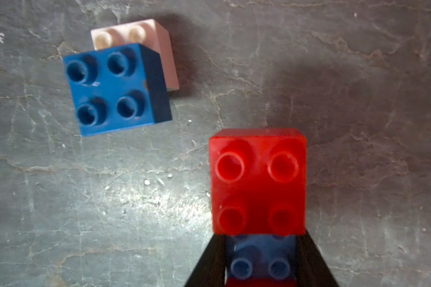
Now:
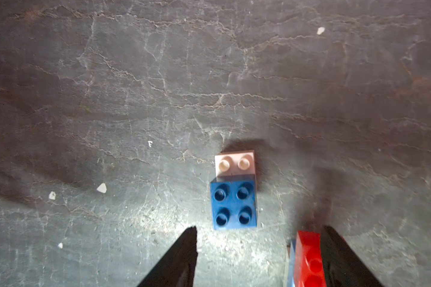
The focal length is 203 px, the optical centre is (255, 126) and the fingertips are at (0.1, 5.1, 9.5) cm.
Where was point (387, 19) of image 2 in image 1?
out of view
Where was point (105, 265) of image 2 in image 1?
out of view
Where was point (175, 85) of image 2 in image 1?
out of view
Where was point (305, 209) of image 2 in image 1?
[253, 114]
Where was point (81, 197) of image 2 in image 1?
out of view
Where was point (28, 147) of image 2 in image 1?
out of view
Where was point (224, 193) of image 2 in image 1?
[85, 67]
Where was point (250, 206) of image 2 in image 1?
[141, 89]
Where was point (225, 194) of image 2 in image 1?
[88, 69]
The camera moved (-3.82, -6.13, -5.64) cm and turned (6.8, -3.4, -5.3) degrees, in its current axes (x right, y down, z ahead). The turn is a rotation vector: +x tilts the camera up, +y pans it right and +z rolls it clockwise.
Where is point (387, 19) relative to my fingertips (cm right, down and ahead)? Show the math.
Match in image 1: out of view, so can't triangulate
Estimated depth ≈ 18.1 cm
Right of the camera ≈ 11.8 cm
Down from the camera ≈ -8.9 cm
From the fingertips = (right, down, depth) - fingertips = (11.8, -8.9, 18.1) - (0.1, 5.1, 9.5) = (11.7, -14.0, 8.6) cm
If I closed now, would that point be between the fingertips? no
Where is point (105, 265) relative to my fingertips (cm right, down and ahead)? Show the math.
Match in image 1: out of view, so can't triangulate
Estimated depth ≈ 18.6 cm
Right of the camera ≈ -13.8 cm
Down from the camera ≈ 12.0 cm
From the fingertips = (right, down, depth) - fingertips = (-13.8, 12.0, 18.6) - (0.1, 5.1, 9.5) = (-13.9, 6.9, 9.1) cm
If I closed now, would that point be between the fingertips? no
